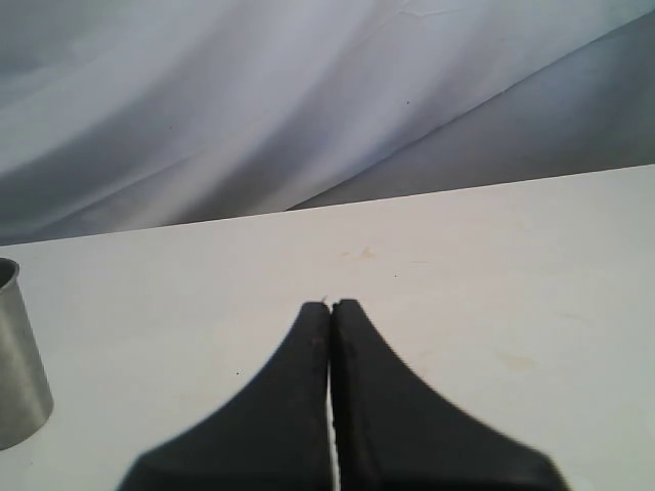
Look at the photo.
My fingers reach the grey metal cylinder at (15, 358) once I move 8.3 inches to the left, 5.3 inches down and 7.5 inches forward.
